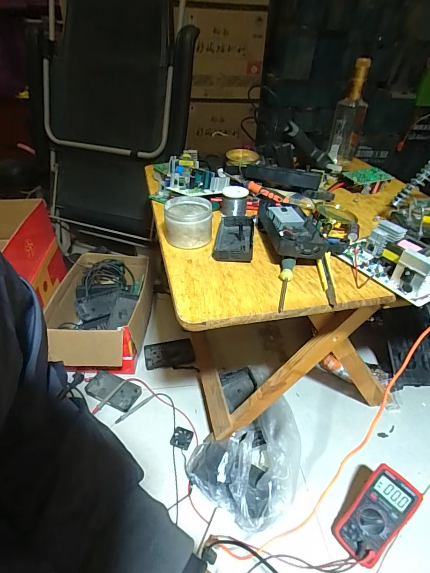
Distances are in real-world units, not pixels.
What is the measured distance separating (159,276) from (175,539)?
1088mm

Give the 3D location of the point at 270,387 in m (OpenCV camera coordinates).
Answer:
(0.124, 0.225, 0.731)

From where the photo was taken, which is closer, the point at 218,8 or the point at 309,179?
the point at 309,179

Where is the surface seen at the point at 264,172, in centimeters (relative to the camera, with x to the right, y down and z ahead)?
(11.1, -25.2, 73.1)

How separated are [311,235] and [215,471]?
1.755 feet

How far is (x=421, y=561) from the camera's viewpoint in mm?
667

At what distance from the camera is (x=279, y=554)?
673 millimetres

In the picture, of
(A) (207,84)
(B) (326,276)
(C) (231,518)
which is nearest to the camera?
(B) (326,276)

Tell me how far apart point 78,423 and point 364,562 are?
0.662m

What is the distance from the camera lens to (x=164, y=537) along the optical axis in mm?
279

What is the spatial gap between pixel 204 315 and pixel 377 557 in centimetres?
61.0

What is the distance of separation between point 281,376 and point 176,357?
1.434ft

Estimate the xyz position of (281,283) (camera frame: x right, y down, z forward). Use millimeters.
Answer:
(101, -4, 502)

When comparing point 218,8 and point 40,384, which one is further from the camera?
point 218,8

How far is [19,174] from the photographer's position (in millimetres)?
1372

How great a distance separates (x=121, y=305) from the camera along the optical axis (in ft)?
3.475

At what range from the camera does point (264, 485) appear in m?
0.692

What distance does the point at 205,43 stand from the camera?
1120mm

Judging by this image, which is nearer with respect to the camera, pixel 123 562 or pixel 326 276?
pixel 123 562

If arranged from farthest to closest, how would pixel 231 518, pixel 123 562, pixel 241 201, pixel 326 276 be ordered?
1. pixel 231 518
2. pixel 241 201
3. pixel 326 276
4. pixel 123 562

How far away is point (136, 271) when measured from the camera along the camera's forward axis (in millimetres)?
1183

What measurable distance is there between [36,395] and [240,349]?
0.972 meters

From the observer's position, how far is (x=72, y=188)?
1.224 meters
